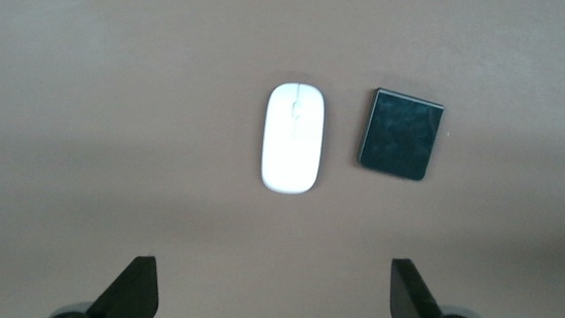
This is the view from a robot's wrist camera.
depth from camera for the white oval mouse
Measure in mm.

391 mm or so.

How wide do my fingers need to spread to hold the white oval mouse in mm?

Close to 57 mm.

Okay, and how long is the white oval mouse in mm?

Roughly 110 mm at its longest.

